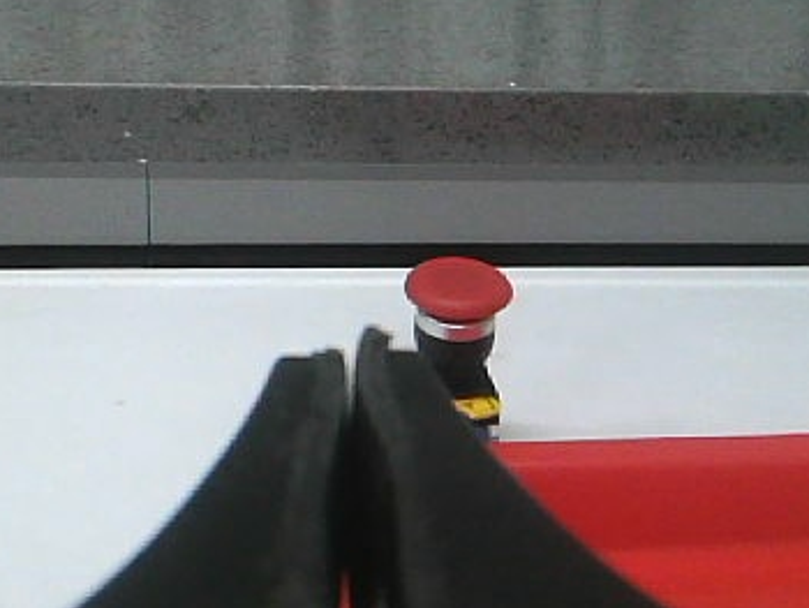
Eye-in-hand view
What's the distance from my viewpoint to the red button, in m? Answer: 0.402 m
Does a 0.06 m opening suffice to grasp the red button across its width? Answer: Yes
